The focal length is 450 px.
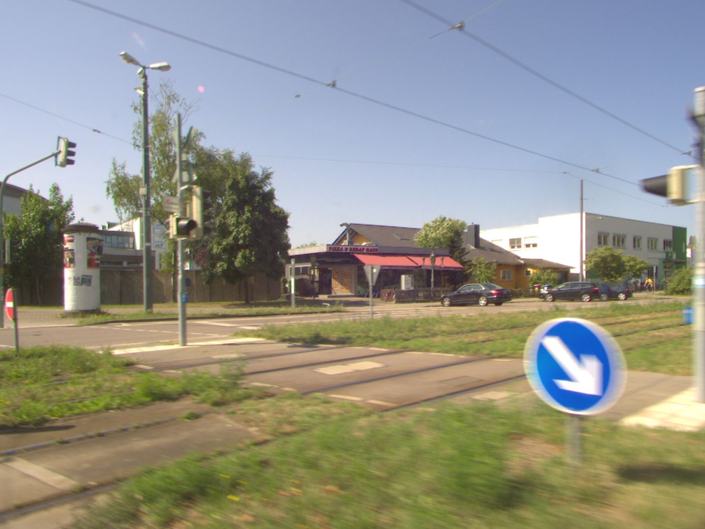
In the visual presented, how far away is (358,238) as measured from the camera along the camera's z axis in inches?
1987

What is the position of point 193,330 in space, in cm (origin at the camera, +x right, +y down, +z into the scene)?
(-487, 195, 1411)

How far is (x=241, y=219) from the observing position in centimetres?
2800

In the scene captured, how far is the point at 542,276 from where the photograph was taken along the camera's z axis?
4326 centimetres

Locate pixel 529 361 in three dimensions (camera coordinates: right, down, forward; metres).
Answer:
(3.32, 1.75, 8.32)

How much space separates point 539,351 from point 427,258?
28.6 m

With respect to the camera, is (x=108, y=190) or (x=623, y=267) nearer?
(x=108, y=190)

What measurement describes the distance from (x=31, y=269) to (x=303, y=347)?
91.5 feet

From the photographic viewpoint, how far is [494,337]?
12.1m

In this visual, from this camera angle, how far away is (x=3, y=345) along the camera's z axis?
411 inches

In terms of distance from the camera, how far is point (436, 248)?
4028 cm

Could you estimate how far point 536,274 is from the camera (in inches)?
1720

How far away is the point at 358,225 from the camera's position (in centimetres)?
4950

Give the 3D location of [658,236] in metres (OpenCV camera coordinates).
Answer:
(44.27, -3.99, 63.58)

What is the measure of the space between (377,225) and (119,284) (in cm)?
2684

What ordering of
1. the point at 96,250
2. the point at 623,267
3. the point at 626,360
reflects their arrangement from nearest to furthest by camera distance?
the point at 626,360
the point at 96,250
the point at 623,267

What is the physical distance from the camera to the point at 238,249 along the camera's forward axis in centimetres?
2878

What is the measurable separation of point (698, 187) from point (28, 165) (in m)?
18.5

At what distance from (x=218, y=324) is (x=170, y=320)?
3.28 m

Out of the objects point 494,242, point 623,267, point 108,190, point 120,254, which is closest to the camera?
point 108,190

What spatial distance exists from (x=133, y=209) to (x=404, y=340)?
23.3 m

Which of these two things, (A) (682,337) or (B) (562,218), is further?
(B) (562,218)

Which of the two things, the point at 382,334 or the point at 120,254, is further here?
the point at 120,254
